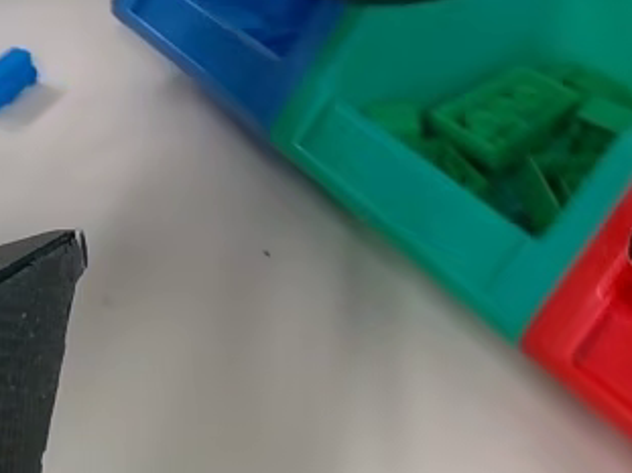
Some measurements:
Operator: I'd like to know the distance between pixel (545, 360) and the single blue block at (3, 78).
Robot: 0.251 metres
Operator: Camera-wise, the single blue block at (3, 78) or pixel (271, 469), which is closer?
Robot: Pixel (271, 469)
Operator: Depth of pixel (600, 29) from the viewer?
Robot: 0.350 metres
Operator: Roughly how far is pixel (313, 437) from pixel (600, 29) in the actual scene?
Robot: 0.227 metres
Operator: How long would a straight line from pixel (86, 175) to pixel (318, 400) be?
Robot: 0.141 metres
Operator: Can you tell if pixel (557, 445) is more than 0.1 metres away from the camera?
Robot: Yes
